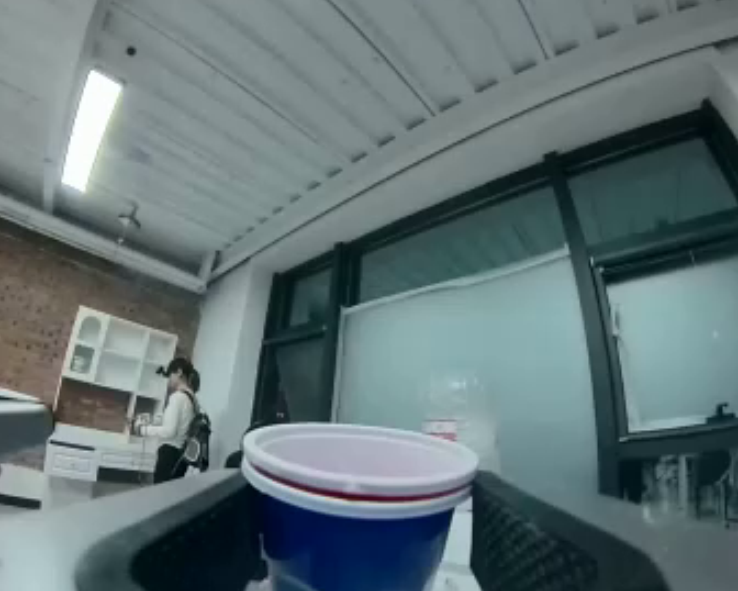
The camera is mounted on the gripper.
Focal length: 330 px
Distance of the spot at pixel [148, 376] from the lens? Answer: 2.77m.
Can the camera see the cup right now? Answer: Yes.
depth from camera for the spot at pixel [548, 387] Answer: 1.38m.
